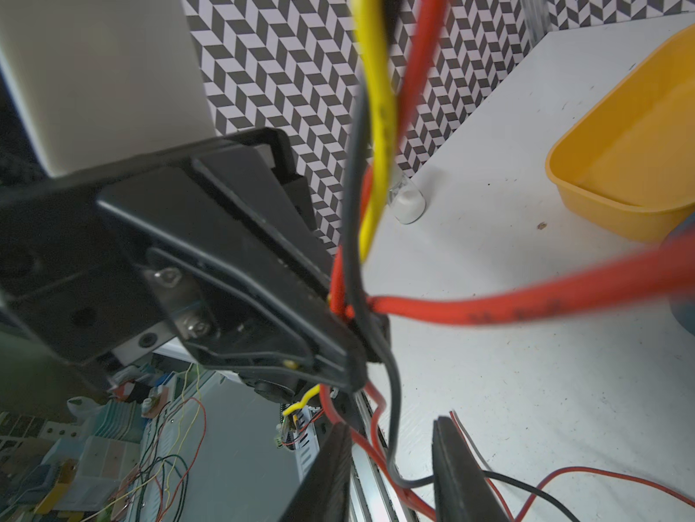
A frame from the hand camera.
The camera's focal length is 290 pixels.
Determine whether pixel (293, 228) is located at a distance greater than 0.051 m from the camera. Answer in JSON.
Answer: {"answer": true}
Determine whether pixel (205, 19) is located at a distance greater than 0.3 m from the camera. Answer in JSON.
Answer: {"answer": true}
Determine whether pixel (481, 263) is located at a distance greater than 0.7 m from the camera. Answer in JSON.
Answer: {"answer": false}
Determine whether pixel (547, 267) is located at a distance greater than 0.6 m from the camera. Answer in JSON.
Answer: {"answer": false}
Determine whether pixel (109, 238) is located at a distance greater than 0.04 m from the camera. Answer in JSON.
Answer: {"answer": true}
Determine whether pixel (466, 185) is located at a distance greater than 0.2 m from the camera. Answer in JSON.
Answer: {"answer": true}
